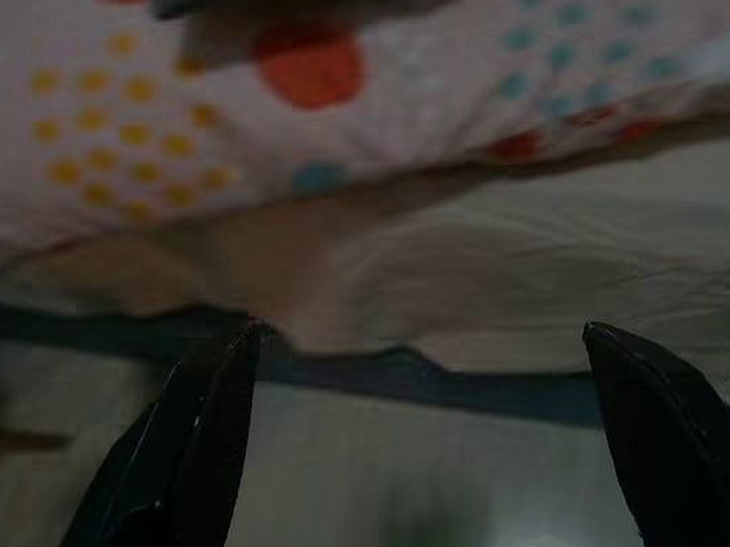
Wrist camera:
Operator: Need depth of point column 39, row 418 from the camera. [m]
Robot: around 0.832 metres
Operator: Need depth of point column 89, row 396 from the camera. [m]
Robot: around 0.834 metres
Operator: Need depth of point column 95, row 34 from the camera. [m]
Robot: around 0.291 metres
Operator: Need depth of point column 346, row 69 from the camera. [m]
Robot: around 0.285 metres
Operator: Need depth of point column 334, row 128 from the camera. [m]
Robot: around 0.295 metres
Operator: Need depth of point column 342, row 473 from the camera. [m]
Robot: around 0.646 metres
